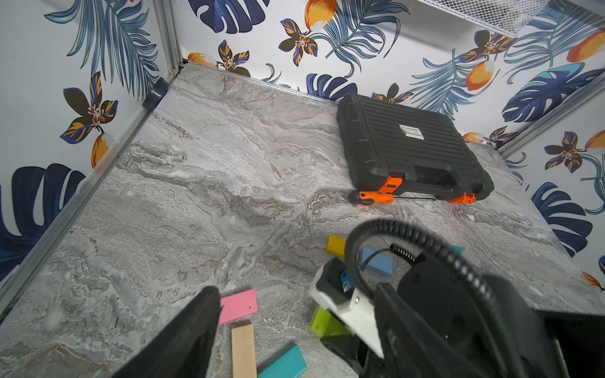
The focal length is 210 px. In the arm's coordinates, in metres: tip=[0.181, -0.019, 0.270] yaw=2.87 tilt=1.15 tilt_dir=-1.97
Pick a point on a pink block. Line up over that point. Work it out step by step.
Pink block: pixel (237, 306)
Spot straight below the gripper: (247, 336)
Error right in the image ≈ -0.019 m
Error up in the image ≈ 0.033 m
Image right, in the arm's axes = (cos(yaw), sin(yaw)) = (cos(2.87), sin(2.87)) = (-0.963, 0.268)
Image up, in the arm's axes = (-sin(yaw), cos(yaw)) = (-0.268, -0.963)
Move = error right × image right + error up × image up = -0.019 × (-0.963, 0.268) + 0.033 × (-0.268, -0.963) = (0.009, -0.037) m
Goal = tip + move = (0.181, -0.019) + (0.009, -0.037) = (0.190, -0.056) m
Length of the move = √(0.009² + (-0.037)²) = 0.038 m
Lined up before moving (within 0.02 m)? 0.038 ≥ 0.02, so no
